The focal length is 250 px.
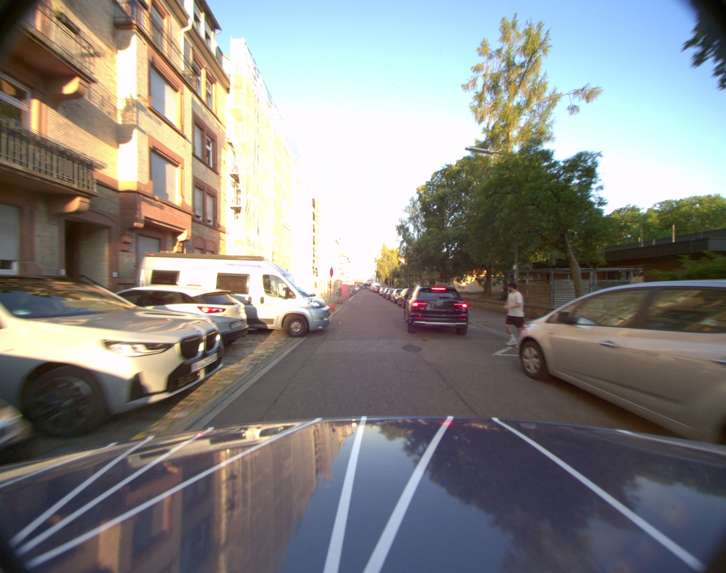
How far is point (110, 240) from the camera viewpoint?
901 centimetres

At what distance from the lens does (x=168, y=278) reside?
7.85 meters

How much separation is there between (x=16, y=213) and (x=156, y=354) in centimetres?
813

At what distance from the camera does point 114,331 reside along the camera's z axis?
329cm

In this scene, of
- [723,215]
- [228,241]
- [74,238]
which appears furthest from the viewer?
[723,215]

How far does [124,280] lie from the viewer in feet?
31.1

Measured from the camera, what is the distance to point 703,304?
87.2 inches

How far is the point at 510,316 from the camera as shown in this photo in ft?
20.9

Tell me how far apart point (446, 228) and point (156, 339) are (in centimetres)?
2396

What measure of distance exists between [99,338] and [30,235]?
737 centimetres

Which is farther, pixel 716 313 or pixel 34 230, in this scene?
pixel 34 230

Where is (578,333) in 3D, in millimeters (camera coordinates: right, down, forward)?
(2883, 588, 3437)

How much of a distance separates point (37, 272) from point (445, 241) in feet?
69.8

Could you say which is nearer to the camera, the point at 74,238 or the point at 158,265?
the point at 158,265

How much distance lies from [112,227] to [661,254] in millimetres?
26715

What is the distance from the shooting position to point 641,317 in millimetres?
2637

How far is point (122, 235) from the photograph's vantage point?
918 cm

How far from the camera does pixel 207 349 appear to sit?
145 inches

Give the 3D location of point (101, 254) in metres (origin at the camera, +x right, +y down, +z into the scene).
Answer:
(-9.30, -1.24, 9.01)

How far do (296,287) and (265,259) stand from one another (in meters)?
15.5

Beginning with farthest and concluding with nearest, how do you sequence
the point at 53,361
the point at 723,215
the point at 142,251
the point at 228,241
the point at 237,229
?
1. the point at 723,215
2. the point at 237,229
3. the point at 228,241
4. the point at 142,251
5. the point at 53,361

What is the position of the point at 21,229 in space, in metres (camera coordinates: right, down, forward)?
(-8.99, -1.58, 6.69)

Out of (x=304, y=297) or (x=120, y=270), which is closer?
(x=304, y=297)
